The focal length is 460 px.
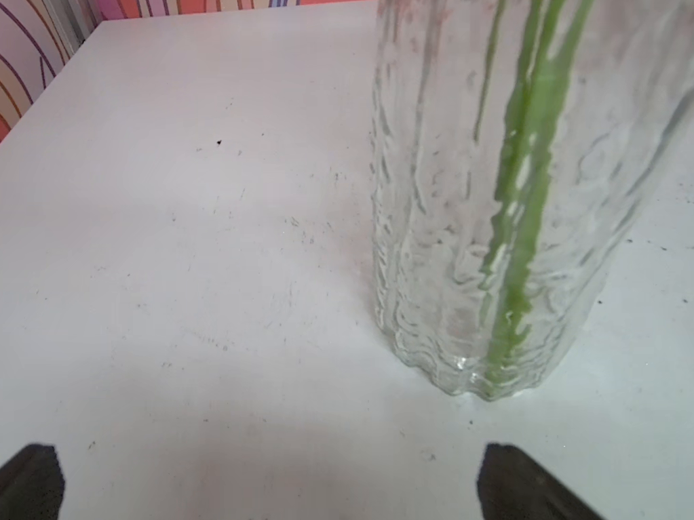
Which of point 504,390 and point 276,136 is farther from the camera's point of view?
point 276,136

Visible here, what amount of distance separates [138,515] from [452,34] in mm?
169

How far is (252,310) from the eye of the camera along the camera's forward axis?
204 mm

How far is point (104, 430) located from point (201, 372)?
0.042 m

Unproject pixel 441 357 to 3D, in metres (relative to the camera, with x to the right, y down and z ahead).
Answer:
(0.030, 0.030, 0.167)

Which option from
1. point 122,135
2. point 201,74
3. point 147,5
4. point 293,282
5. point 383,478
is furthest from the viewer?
point 147,5

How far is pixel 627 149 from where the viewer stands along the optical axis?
10.7 centimetres

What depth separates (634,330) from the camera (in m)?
0.198

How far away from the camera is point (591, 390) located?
185 millimetres

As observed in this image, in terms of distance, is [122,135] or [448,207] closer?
[448,207]

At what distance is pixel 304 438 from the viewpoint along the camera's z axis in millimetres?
172

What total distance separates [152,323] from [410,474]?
120 mm

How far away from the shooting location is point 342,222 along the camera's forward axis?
234 millimetres

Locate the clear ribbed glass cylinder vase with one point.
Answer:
(528, 167)

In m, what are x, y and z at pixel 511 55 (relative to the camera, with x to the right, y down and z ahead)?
(0.030, -0.037, 0.090)

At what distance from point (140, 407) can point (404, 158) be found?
0.456 ft

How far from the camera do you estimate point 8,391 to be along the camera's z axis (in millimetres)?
180

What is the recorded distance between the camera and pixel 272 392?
18.2cm
